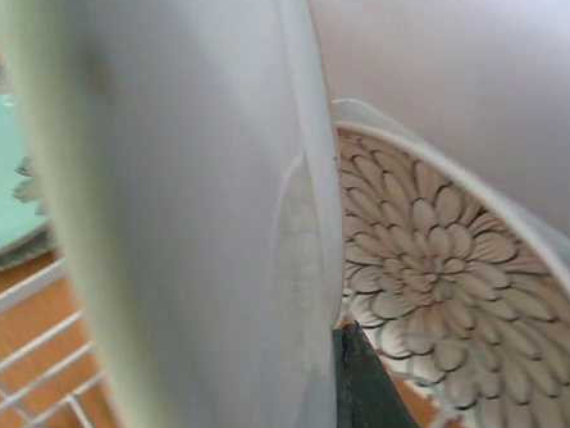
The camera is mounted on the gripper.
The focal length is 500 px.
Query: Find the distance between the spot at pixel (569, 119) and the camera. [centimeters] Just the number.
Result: 31.3
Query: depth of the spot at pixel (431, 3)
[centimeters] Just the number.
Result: 34.6
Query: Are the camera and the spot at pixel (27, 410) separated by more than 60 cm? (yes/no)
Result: No.
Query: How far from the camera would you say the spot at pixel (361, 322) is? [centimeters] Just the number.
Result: 33.2
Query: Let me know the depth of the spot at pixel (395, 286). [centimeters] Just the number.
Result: 30.6
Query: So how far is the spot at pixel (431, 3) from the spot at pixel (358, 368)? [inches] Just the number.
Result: 13.2
